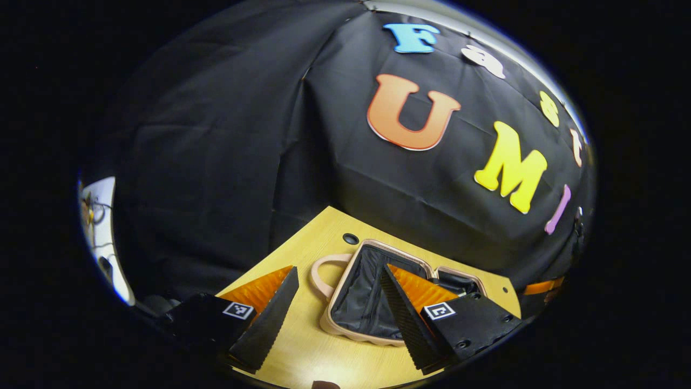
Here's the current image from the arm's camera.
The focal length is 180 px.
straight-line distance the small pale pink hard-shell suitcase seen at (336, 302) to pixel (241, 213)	502 millimetres
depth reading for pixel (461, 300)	62 millimetres
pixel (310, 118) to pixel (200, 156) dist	393 millimetres
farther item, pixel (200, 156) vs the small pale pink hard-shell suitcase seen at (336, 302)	Pixel (200, 156)
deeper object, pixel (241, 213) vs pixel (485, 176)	Pixel (241, 213)
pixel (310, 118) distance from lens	532 millimetres
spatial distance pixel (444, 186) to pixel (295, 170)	531 millimetres
